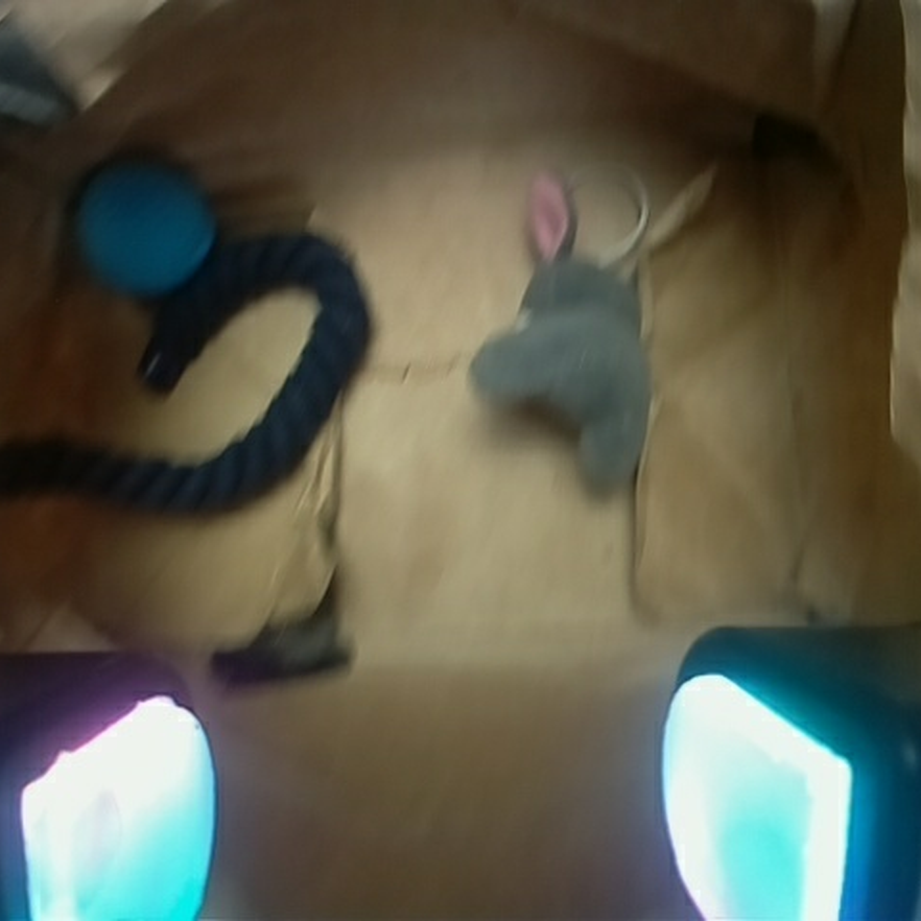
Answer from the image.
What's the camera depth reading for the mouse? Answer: 17.2 cm
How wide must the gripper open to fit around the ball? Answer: 4.2 cm
